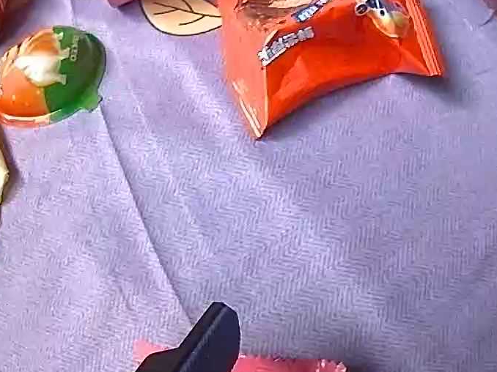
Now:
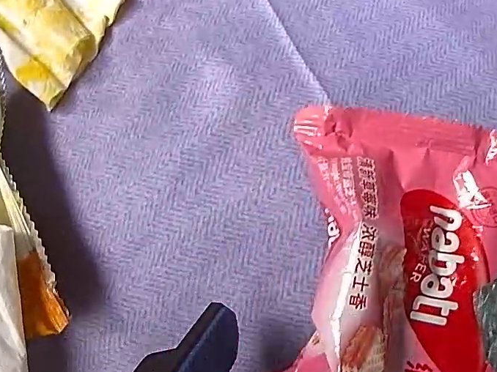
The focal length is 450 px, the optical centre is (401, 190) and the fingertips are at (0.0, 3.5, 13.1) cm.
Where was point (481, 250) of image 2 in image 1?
out of view
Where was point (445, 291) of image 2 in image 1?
out of view
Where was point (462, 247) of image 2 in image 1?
out of view
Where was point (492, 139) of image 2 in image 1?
out of view
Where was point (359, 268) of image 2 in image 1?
out of view
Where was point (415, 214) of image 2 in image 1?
out of view
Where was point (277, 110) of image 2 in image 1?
[136, 314]
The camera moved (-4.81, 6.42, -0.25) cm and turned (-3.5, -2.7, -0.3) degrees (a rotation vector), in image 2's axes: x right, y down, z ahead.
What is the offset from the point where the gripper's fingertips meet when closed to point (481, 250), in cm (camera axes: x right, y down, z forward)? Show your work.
Match in image 1: out of view, so can't triangulate
Depth ≈ 12.9 cm
Right of the camera = (x − centre x) × depth / focal length = (481 − 401) × 12.9 / 450 = 2.3 cm
Down from the camera = (y − centre y) × depth / focal length = (250 − 190) × 12.9 / 450 = 1.7 cm
Offset = (right, down, depth) − fingertips = (2.3, 1.7, 12.9) − (0.0, 3.5, 13.1) = (2.3, -1.8, -0.2) cm
Between the fingers? maybe
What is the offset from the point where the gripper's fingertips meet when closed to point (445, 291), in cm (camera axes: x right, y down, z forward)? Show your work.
Match in image 1: out of view, so can't triangulate
Depth ≈ 12.4 cm
Right of the camera = (x − centre x) × depth / focal length = (445 − 401) × 12.4 / 450 = 1.2 cm
Down from the camera = (y − centre y) × depth / focal length = (291 − 190) × 12.4 / 450 = 2.8 cm
Offset = (right, down, depth) − fingertips = (1.2, 2.8, 12.4) − (0.0, 3.5, 13.1) = (1.2, -0.7, -0.7) cm
Between the fingers? yes
